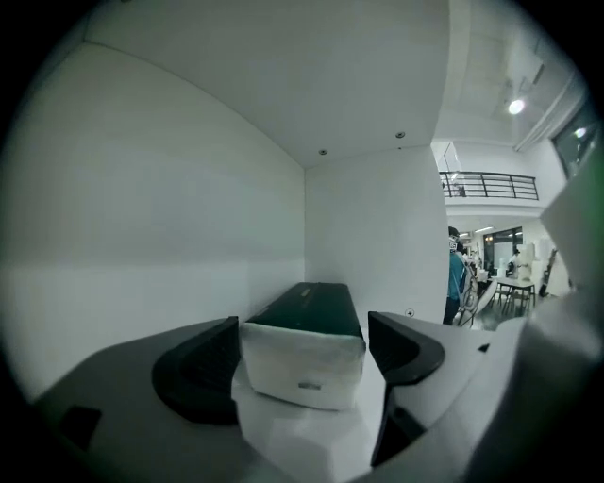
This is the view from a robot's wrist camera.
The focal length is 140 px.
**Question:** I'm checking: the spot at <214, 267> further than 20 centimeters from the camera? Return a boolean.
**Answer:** false

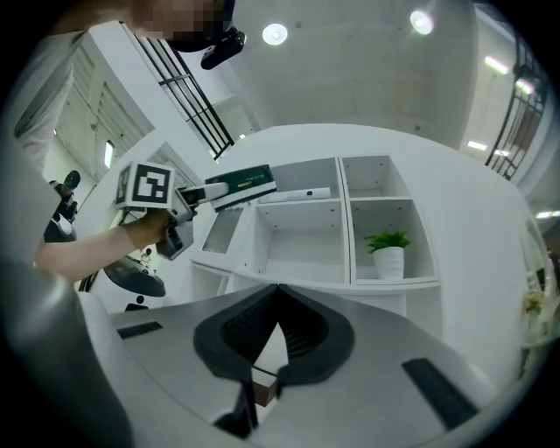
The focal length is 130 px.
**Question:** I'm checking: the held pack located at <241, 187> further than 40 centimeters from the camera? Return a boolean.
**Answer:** false

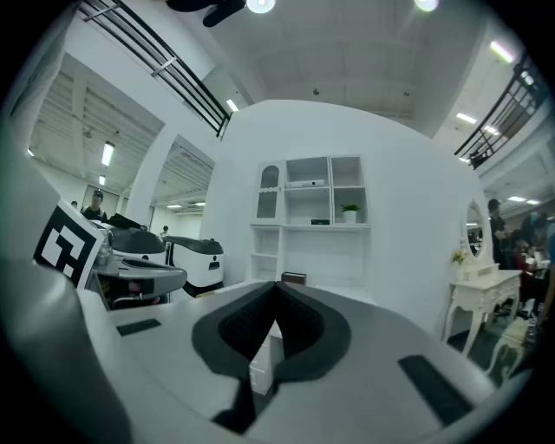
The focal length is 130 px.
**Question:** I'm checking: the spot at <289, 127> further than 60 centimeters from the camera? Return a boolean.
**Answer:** true

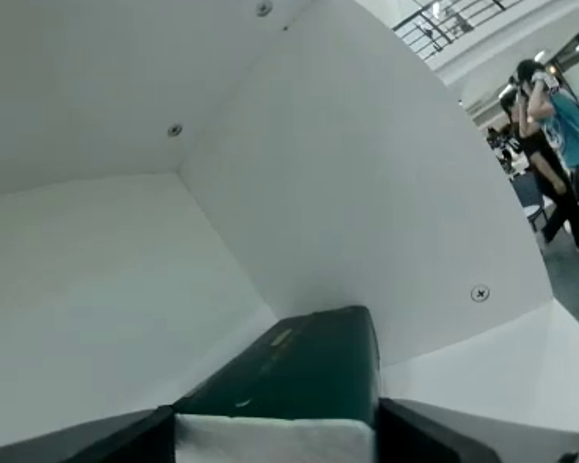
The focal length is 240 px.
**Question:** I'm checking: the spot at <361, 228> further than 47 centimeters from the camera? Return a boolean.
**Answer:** false

